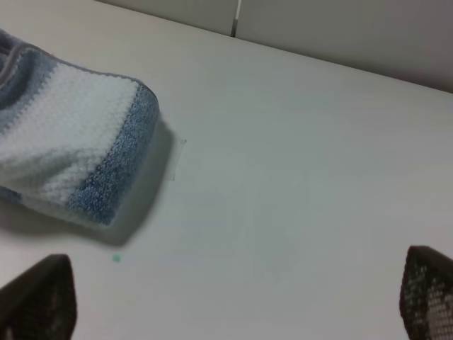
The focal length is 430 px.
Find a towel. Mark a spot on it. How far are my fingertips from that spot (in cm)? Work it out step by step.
Where the fingertips would meet: pixel (236, 278), depth ≈ 12.0 cm
Towel: pixel (64, 156), depth ≈ 38.3 cm
Forward = object depth − fingertip depth = 38.3 − 12.0 = 26.3 cm
Right of the fingertips ≈ -14.6 cm
Down from the fingertips ≈ -4.2 cm
Straight-line distance = √(forward² + right² + down²) = √(26.3² + (-14.6)² + (-4.2)²) = 30.4 cm
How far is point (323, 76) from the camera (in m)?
0.643
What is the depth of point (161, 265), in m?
0.407
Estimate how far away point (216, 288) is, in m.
0.399
